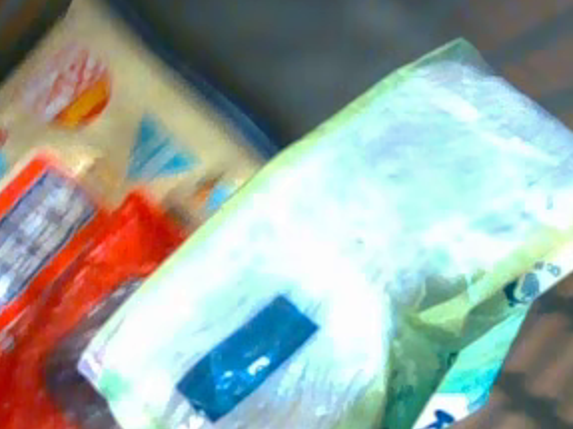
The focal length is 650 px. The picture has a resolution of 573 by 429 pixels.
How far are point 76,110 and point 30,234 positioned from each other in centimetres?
5.6

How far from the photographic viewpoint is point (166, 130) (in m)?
0.282

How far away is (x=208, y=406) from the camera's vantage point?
2.77 inches

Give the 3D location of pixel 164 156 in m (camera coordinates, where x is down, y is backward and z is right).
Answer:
(-0.025, -0.280, -0.052)

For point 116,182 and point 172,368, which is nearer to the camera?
point 172,368

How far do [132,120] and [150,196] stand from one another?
3.4cm

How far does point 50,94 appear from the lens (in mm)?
284

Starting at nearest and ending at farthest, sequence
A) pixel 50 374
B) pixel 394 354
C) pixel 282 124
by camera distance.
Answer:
1. pixel 394 354
2. pixel 50 374
3. pixel 282 124

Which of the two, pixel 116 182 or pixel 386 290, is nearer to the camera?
pixel 386 290

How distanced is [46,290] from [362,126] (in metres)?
0.222

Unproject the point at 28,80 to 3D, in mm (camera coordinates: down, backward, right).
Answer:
(-59, -289, -114)

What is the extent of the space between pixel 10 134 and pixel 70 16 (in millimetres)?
64

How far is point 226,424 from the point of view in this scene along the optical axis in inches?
2.73

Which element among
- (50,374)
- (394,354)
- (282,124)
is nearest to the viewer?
(394,354)

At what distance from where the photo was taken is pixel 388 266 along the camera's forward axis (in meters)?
0.073

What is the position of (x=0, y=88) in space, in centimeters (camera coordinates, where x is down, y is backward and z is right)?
(-5.6, -29.3, -12.8)

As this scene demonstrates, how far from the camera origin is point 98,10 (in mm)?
299

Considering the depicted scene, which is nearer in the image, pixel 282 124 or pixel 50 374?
pixel 50 374

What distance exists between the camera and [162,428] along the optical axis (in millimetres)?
71

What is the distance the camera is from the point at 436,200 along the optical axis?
7.5 centimetres

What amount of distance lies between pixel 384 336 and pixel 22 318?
0.236m

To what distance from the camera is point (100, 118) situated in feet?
0.922
